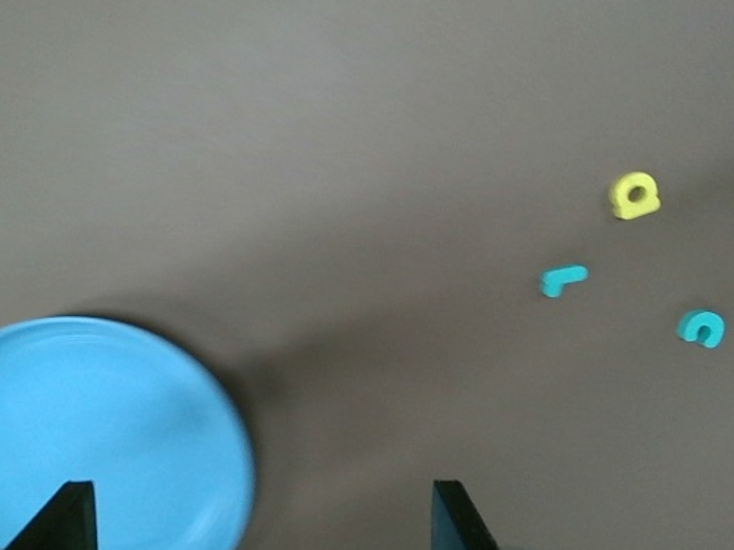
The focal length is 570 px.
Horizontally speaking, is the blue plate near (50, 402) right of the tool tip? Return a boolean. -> false
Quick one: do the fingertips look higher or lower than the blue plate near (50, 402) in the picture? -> Lower.
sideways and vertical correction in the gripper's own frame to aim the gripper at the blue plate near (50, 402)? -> Left by 0.141 m, down by 0.028 m.
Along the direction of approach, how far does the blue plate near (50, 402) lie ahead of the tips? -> Approx. 0.174 m.
